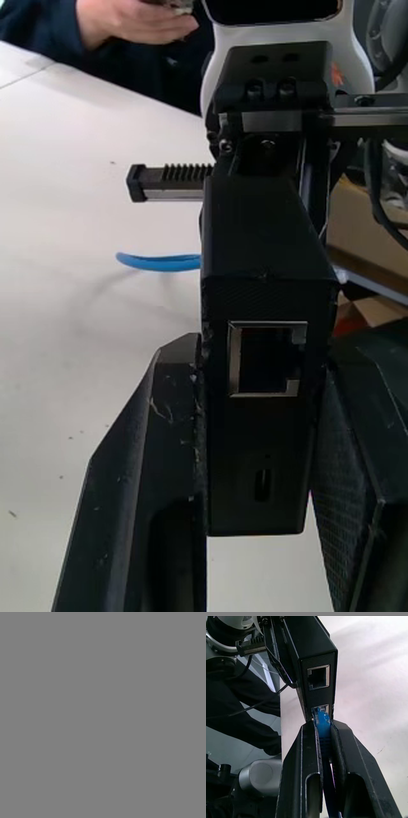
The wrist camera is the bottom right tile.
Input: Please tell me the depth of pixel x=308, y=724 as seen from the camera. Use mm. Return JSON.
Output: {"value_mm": 85}
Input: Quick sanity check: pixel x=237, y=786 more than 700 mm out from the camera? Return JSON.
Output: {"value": false}
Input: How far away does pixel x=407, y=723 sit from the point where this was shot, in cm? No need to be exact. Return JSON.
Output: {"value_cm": 19}
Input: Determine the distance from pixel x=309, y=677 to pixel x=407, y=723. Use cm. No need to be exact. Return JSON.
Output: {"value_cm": 17}
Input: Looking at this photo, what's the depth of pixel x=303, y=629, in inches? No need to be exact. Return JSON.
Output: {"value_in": 3}
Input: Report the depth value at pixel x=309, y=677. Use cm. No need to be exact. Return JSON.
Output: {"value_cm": 8}
